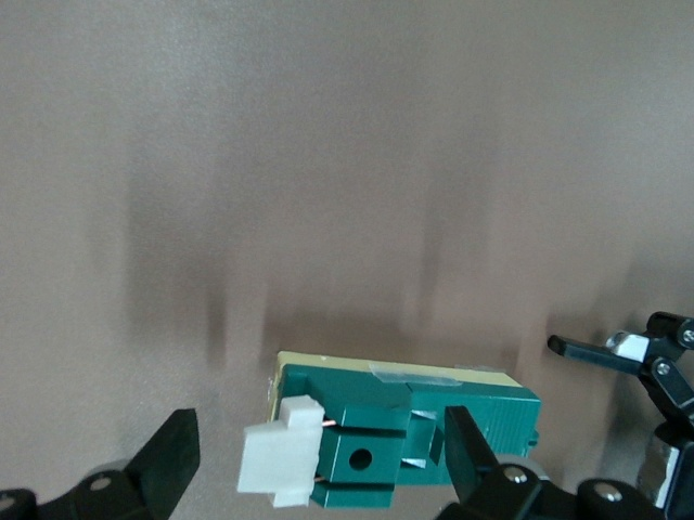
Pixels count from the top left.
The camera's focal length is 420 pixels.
The picture puts the surface at (x=155, y=181) at a depth of 16.5 cm.
Of the surface at (x=221, y=364) and the surface at (x=615, y=252), the more distant from the viewpoint is the surface at (x=615, y=252).
In camera coordinates, the surface at (x=381, y=198) has a depth of 18.9 cm.
The surface at (x=615, y=252) and the surface at (x=657, y=469) sit about 11.0 cm from each other.
The surface at (x=657, y=469) has a depth from the camera of 20.5 cm.
In this image, the depth of the surface at (x=154, y=405) is roughly 17.7 cm.
The scene depth at the surface at (x=193, y=346) is 17.7 cm.
